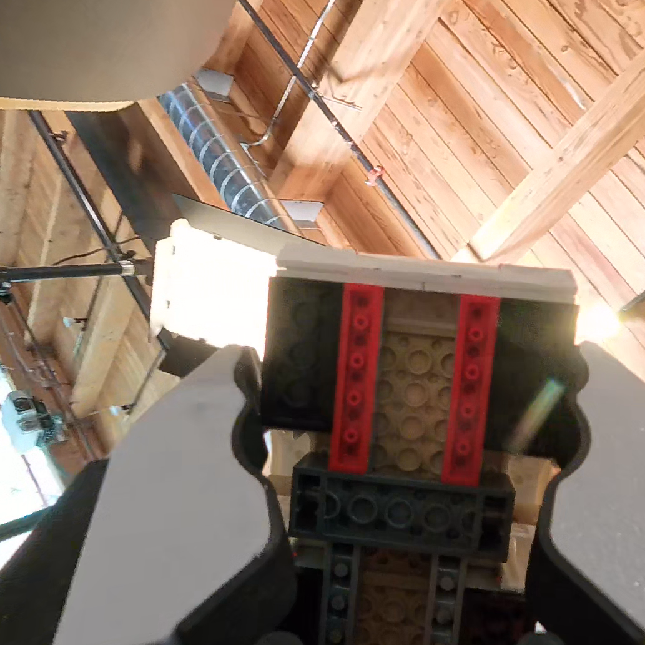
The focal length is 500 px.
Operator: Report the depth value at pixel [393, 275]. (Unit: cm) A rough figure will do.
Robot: Estimated at 11 centimeters.
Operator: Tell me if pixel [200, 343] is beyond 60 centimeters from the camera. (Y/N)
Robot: Y
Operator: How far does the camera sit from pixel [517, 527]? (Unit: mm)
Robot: 110 millimeters, roughly.
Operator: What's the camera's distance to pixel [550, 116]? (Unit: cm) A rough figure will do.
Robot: Somewhere near 239 centimeters.
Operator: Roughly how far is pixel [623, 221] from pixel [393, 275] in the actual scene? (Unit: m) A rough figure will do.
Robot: roughly 2.53 meters
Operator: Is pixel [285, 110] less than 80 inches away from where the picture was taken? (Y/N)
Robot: N
